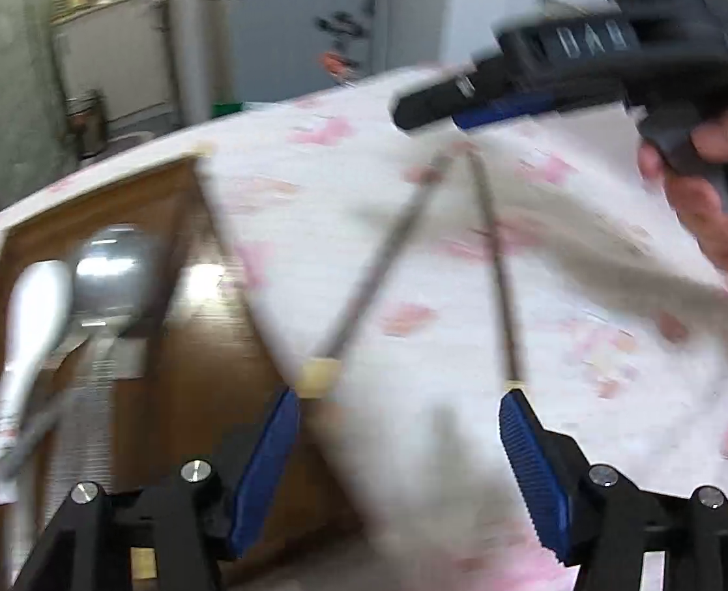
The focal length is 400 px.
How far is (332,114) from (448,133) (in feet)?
0.40

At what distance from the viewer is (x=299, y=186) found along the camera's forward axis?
288mm

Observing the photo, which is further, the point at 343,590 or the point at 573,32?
the point at 343,590

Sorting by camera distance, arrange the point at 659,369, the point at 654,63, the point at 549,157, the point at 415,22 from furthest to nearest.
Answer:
the point at 415,22 > the point at 549,157 > the point at 659,369 > the point at 654,63

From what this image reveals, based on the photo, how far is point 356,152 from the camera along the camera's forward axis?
1.069 feet

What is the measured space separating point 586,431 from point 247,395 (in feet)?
0.50

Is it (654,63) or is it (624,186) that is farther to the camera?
(624,186)

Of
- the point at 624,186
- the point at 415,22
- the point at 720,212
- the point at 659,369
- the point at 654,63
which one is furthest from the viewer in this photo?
the point at 415,22

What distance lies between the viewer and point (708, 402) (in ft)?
0.52

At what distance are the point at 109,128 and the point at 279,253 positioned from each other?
2209 millimetres

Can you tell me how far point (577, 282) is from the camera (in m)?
0.22

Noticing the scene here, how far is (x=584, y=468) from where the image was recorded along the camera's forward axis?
68mm

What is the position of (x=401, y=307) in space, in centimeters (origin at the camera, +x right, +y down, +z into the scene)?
(1.9, 0.6, 20.8)

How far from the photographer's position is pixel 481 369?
0.18 metres

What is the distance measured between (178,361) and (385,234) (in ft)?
0.47

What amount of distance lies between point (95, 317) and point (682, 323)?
1.136 ft

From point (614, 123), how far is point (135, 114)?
2271 mm

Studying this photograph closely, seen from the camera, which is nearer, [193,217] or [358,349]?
[358,349]

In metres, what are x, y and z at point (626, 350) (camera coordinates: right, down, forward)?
(0.145, 0.032, 0.188)

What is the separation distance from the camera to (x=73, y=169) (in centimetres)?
143.0

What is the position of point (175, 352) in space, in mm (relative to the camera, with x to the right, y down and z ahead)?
(-90, 27, 175)

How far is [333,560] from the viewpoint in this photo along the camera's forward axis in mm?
123

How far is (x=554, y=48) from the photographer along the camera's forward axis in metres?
0.09
